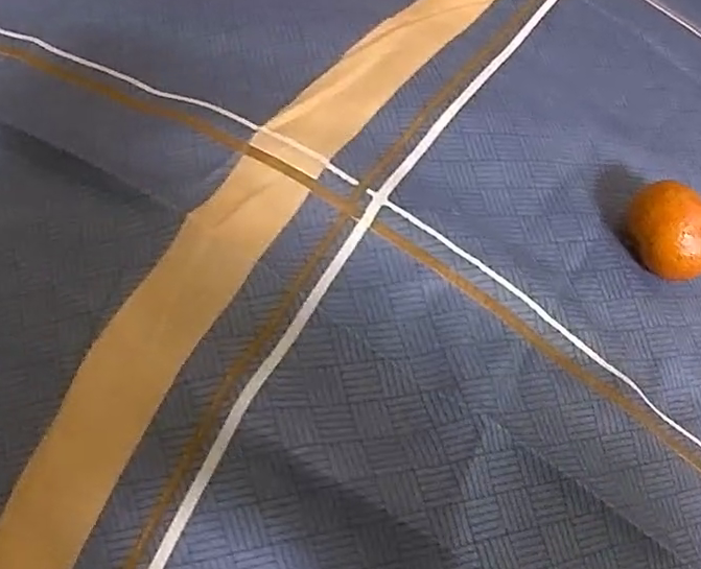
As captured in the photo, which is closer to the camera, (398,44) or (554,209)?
(554,209)

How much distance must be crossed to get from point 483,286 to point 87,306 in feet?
0.380

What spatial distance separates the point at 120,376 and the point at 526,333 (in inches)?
4.59

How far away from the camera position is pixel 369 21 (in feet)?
0.795

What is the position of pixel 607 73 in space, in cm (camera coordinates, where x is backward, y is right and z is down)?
(-25.5, 10.5, -9.8)

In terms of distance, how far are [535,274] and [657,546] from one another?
93mm

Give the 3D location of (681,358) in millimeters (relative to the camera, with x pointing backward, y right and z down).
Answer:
(-193, 110, 21)

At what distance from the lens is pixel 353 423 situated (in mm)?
166

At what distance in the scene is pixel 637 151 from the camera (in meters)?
0.235

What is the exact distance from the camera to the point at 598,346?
0.620 ft

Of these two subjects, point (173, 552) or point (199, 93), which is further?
point (199, 93)

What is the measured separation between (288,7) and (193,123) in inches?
2.80

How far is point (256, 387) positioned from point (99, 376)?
4.3cm

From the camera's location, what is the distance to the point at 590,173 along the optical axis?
22.3cm

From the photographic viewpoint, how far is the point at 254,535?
149mm

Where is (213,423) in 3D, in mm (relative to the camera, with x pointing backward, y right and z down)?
(-161, -36, 34)

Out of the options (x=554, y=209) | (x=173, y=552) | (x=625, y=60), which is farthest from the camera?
(x=625, y=60)

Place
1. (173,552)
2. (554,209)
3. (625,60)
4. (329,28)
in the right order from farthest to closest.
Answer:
(625,60) > (329,28) > (554,209) > (173,552)

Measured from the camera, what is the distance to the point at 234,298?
0.583ft

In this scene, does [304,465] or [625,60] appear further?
[625,60]

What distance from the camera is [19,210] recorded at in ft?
0.601

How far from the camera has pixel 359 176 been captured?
0.665ft

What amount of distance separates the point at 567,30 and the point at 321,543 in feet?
0.780
